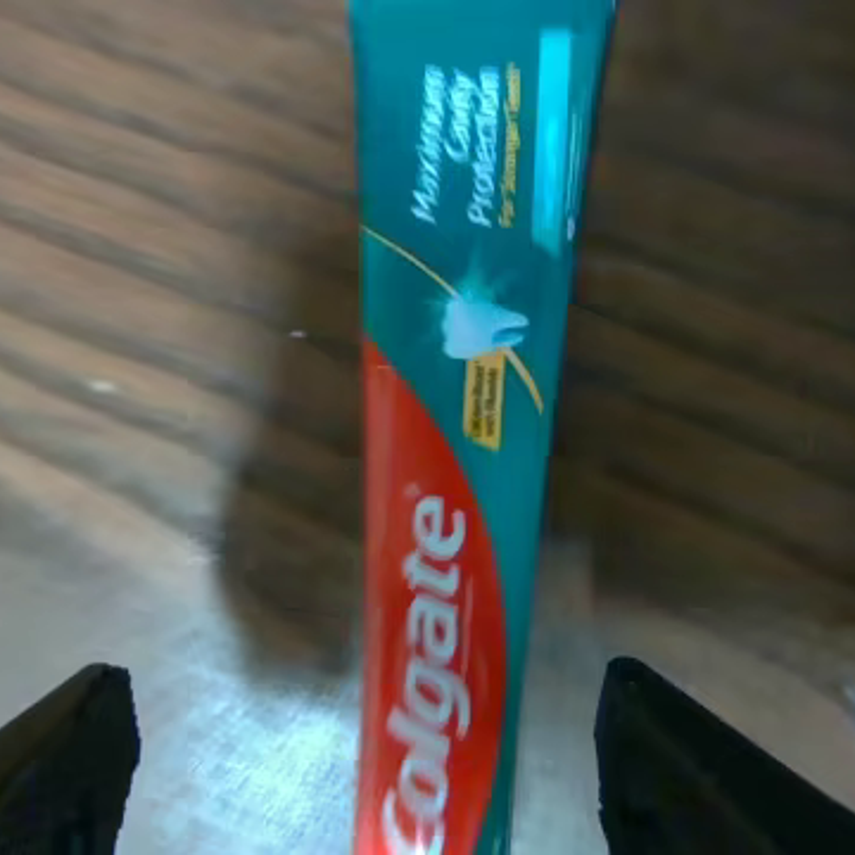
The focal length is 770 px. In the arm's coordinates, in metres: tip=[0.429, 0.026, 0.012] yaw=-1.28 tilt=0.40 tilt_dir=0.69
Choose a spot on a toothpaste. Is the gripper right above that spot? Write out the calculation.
Toothpaste: at (478, 70)
Spot straight below the gripper: (344, 690)
Offset right in the image ≈ 0.015 m
Offset up in the image ≈ 0.078 m
Image right, in the arm's axes = (cos(yaw), sin(yaw)) = (cos(-1.28), sin(-1.28)) = (0.287, -0.958)
Image up, in the arm's axes = (-sin(yaw), cos(yaw)) = (0.958, 0.287)
Move = offset right * image right + offset up * image up = 0.015 * (0.287, -0.958) + 0.078 * (0.958, 0.287) = (0.079, 0.008) m
Target = tip + move = (0.429, 0.026) + (0.079, 0.008) = (0.508, 0.034) m
Distance to move = sqrt(0.079^2 + 0.008^2) = 0.079 m
Lined up (within 0.02 m)? 0.079 >= 0.02, so no
